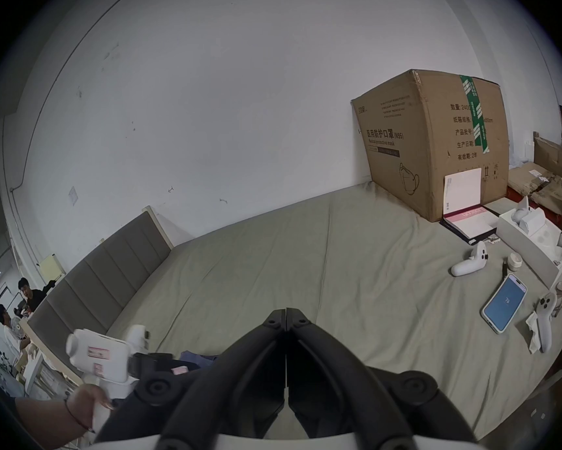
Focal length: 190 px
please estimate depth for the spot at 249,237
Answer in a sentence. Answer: That's 90.0 cm.
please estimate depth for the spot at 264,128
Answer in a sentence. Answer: That's 95.7 cm.
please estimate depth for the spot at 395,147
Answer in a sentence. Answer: That's 61.6 cm.
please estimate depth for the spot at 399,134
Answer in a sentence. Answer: That's 54.4 cm.
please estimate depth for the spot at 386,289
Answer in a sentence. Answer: That's 36.6 cm.
